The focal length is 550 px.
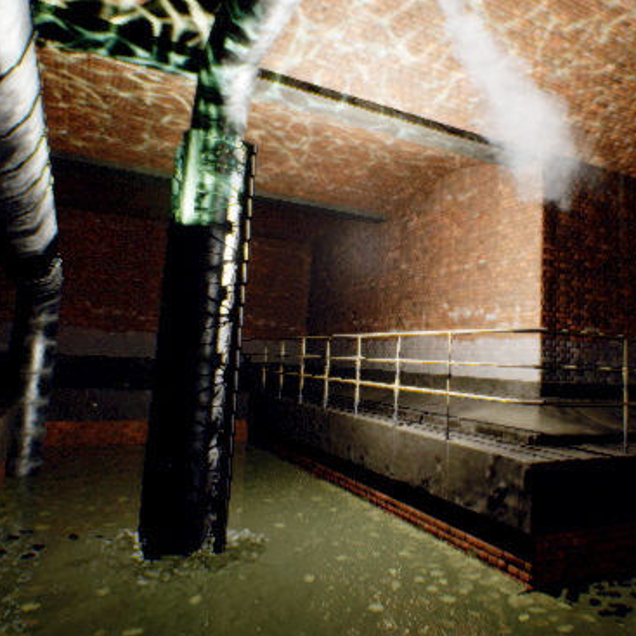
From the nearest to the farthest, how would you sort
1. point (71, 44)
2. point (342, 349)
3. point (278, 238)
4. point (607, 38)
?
point (607, 38) → point (71, 44) → point (342, 349) → point (278, 238)

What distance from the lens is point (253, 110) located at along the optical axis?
874 centimetres

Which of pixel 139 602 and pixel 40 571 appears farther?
pixel 40 571

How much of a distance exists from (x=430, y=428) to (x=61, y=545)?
30.5 feet

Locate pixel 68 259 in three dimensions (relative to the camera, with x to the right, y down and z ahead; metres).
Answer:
(-6.29, -1.56, 15.24)

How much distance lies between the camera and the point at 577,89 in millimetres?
7045

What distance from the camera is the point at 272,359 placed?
56.3ft

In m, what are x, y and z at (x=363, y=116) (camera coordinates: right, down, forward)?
(0.66, -2.83, 7.64)

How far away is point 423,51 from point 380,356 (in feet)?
25.4

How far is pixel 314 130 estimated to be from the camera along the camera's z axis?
9408 millimetres

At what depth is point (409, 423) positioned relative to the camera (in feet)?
27.0

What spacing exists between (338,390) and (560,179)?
6869mm

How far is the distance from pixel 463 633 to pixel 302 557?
4878mm

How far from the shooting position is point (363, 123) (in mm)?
7876

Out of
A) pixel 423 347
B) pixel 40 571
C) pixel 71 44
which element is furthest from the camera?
pixel 40 571

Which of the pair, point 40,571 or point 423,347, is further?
point 40,571

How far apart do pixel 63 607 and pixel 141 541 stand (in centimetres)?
782

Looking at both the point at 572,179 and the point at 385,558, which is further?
the point at 572,179

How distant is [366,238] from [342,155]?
3950 millimetres

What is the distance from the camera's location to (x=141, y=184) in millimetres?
13654

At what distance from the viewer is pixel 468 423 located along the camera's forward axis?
753 cm

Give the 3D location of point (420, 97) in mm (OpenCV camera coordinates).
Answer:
(1420, -3032, 7357)

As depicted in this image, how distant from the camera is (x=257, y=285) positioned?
56.0ft
